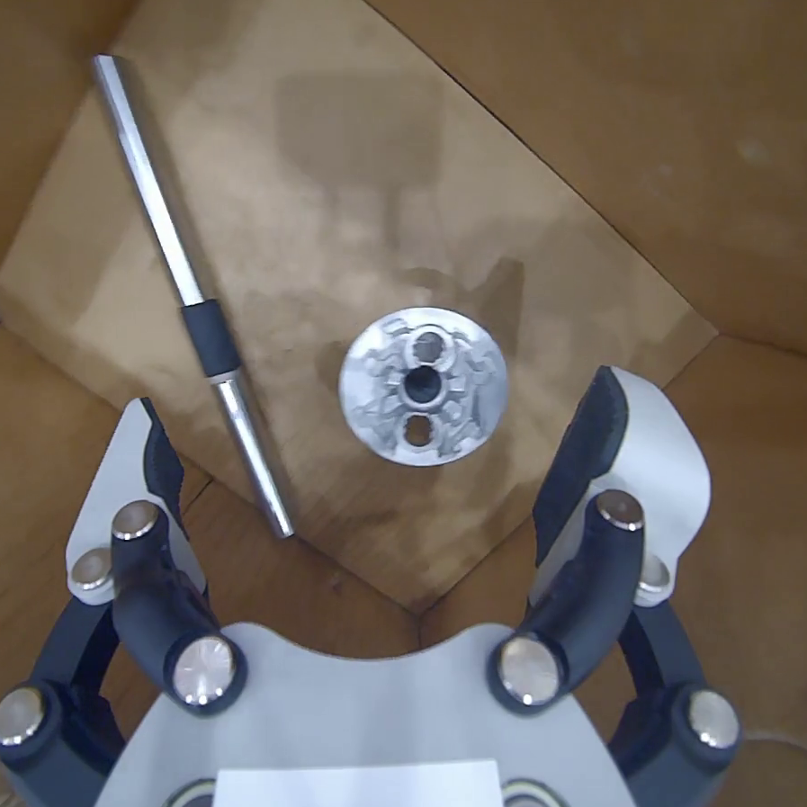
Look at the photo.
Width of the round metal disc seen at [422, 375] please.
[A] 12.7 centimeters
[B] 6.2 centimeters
B
